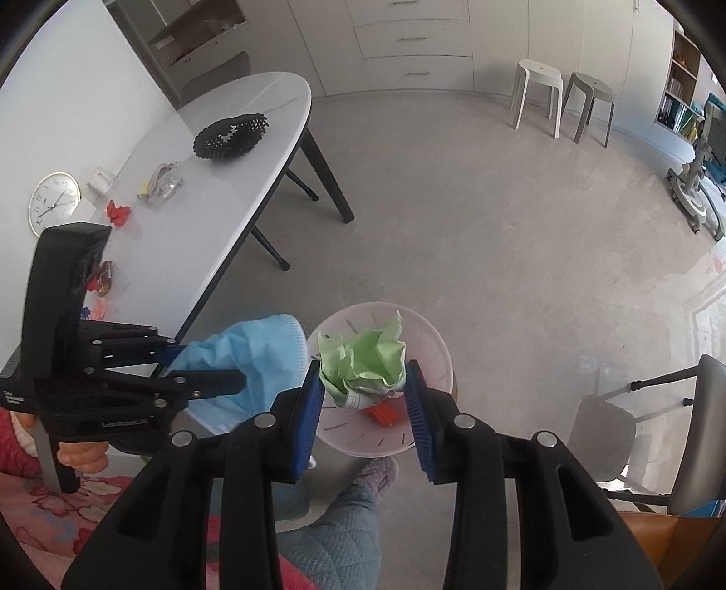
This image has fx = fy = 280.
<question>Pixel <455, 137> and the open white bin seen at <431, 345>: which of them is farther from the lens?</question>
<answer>pixel <455, 137></answer>
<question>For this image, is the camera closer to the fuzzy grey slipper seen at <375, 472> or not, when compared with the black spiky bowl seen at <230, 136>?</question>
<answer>nope</answer>
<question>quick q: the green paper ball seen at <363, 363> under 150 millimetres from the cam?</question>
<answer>yep</answer>
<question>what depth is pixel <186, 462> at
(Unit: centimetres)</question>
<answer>5.4 centimetres</answer>
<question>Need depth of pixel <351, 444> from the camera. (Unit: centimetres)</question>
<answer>40.6 centimetres</answer>
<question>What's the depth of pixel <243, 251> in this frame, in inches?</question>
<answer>52.3 inches</answer>
